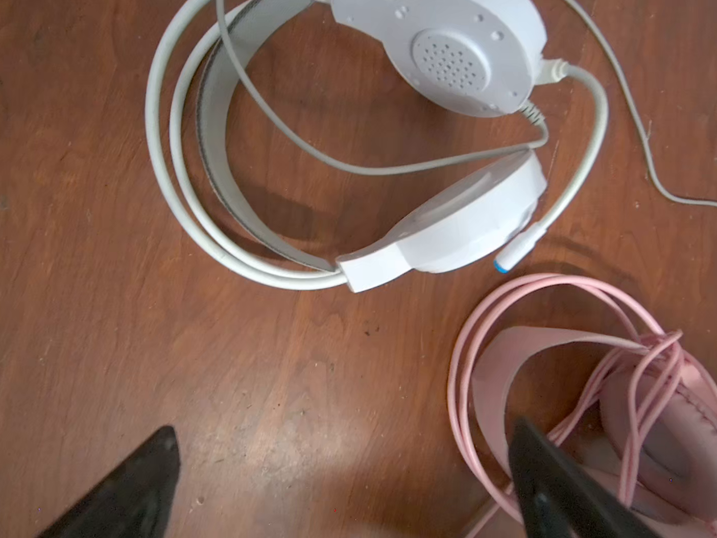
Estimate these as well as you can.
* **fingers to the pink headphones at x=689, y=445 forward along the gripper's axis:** 4 in
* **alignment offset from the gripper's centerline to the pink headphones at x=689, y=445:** right by 10 in, down by 5 in
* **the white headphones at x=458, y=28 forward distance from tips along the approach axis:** 6 in
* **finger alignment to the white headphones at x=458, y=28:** right by 2 in, up by 4 in
